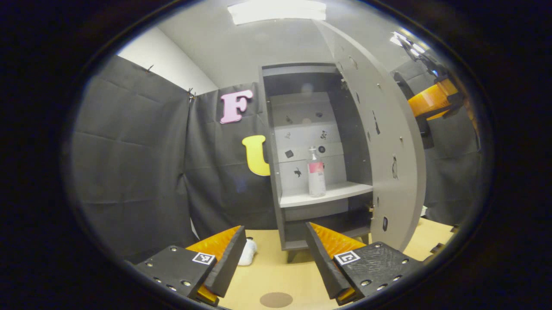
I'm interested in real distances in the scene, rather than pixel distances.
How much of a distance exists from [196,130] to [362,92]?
117.1 cm

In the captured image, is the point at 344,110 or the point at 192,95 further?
the point at 192,95

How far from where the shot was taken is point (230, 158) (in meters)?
0.972

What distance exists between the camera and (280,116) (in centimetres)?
78.7

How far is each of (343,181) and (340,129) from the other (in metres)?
0.334

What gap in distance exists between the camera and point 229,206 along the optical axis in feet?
3.058

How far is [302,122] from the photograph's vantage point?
768 millimetres

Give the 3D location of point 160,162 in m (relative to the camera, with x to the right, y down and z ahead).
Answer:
(-0.819, 0.045, 0.729)

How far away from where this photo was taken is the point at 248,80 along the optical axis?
2.385 m

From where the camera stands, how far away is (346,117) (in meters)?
0.588

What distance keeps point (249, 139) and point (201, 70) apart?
7.078 ft

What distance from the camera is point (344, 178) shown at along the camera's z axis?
697 mm

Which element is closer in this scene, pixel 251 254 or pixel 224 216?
pixel 251 254

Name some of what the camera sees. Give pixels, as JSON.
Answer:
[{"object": "light wooden table", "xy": [267, 276]}, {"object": "bright ceiling light", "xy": [276, 11]}, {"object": "white wall", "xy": [167, 64]}]

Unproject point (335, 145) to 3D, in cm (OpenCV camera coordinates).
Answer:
(34.1, -7.5, 72.5)

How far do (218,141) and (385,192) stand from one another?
1.080 m

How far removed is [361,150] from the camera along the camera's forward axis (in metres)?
0.500

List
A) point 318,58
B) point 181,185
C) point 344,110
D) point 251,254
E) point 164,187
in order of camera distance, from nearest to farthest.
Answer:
point 251,254 < point 344,110 < point 164,187 < point 181,185 < point 318,58
